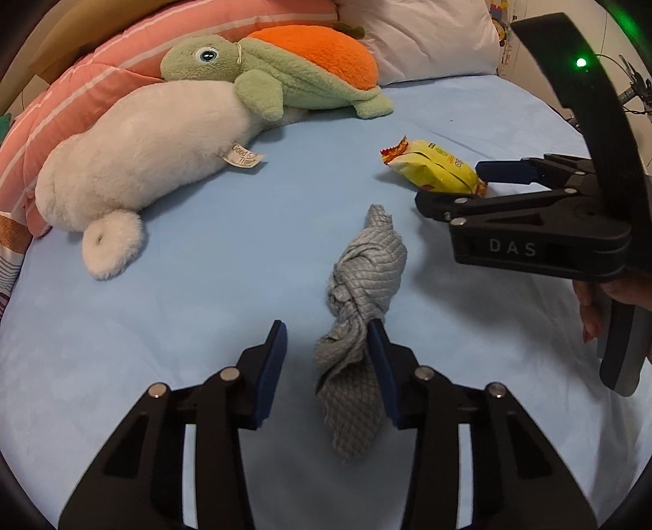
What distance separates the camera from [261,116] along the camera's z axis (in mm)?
194

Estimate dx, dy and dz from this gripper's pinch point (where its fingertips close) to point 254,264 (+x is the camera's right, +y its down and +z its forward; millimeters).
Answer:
(-47, -35, 26)

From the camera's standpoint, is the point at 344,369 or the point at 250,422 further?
the point at 344,369

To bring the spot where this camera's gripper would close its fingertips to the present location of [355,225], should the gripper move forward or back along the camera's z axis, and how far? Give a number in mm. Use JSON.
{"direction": "forward", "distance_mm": 37}

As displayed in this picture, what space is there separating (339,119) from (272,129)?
74mm

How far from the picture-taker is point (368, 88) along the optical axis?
22.8 cm

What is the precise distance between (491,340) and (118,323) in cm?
26.1

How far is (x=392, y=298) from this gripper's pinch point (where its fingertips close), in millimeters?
43

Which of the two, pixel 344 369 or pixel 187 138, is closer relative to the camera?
pixel 344 369

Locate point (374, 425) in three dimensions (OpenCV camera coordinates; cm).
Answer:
(2.2, 7.7, 10.0)

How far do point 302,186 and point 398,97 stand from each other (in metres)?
0.218

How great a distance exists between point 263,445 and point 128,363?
4.36 inches

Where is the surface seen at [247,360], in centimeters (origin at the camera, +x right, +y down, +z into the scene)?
(-3.1, 3.7, 8.9)

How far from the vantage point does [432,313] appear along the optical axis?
137 mm

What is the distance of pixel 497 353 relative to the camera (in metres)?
0.120

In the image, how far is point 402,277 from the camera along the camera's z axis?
0.149 metres

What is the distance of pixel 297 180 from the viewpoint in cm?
19.3

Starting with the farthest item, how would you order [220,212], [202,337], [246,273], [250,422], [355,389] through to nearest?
[220,212] → [246,273] → [202,337] → [355,389] → [250,422]

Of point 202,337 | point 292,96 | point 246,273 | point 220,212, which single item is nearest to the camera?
point 202,337

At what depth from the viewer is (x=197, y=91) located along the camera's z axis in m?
0.158

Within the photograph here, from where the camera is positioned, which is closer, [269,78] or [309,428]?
[309,428]

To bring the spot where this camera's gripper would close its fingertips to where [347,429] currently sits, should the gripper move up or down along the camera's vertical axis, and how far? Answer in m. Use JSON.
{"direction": "down", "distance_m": 0.041}

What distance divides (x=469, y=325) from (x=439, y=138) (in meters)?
0.197

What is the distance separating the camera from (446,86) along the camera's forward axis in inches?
12.06

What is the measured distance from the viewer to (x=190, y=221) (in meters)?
0.179

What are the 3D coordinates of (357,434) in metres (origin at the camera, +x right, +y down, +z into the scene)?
(0.014, 0.079, 0.097)

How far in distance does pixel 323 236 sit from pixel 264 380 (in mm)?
105
